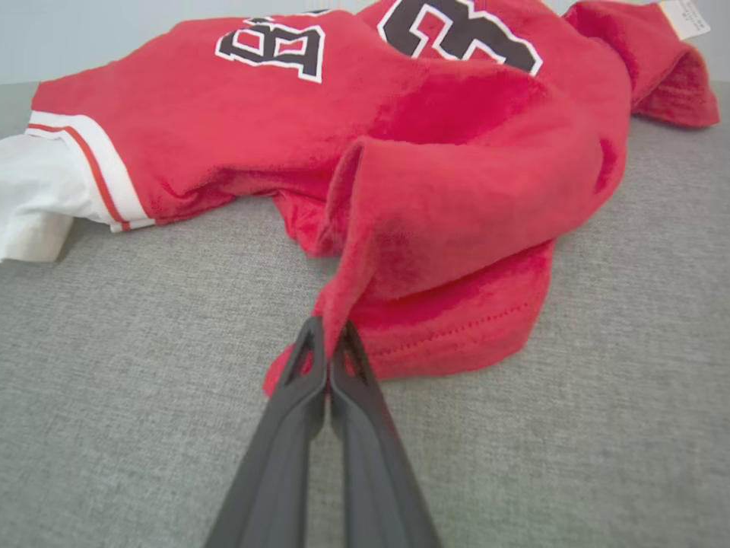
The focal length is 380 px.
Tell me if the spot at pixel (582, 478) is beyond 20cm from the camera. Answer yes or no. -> No.
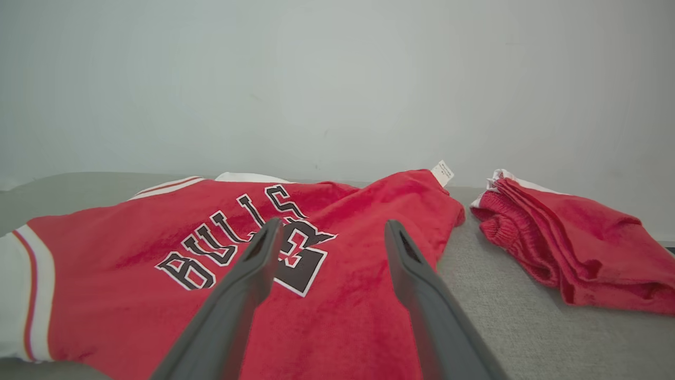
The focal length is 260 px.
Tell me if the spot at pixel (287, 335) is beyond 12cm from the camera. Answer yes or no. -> Yes.
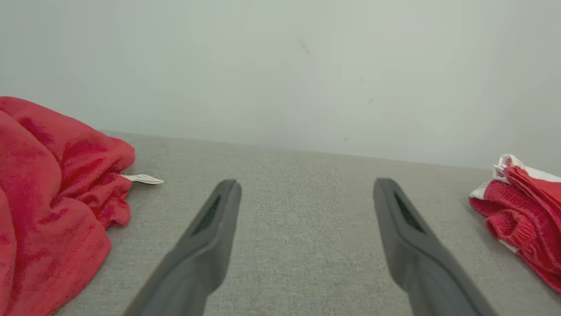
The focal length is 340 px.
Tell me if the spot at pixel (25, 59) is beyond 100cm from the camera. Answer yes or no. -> No.
